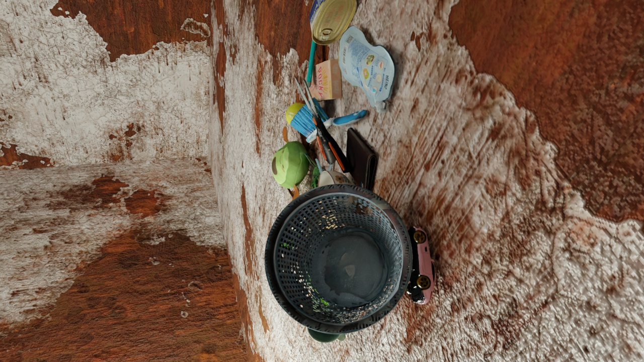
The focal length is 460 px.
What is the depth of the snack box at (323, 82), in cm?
106.0
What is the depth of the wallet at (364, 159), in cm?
92.5
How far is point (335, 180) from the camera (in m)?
0.950
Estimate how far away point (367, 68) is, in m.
0.813
